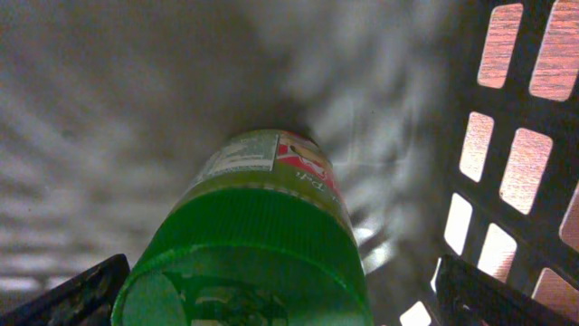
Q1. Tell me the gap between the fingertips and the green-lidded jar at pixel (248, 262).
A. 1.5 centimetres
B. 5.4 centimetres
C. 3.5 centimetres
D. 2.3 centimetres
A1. C. 3.5 centimetres

